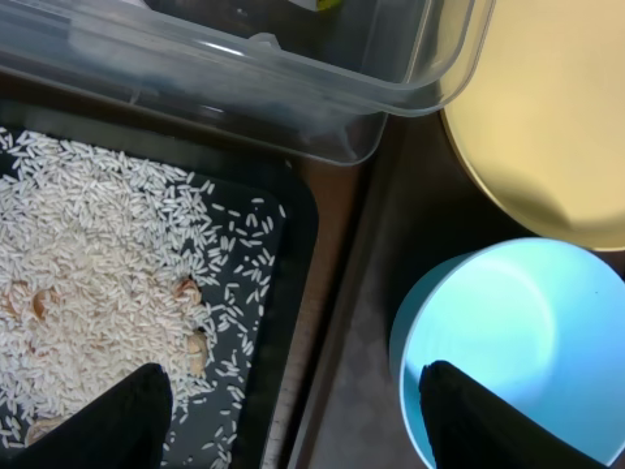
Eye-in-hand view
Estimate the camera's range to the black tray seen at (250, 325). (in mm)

212

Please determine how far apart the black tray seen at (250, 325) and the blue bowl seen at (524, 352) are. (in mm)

150

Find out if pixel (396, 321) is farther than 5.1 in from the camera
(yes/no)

yes

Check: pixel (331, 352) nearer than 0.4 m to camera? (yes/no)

yes

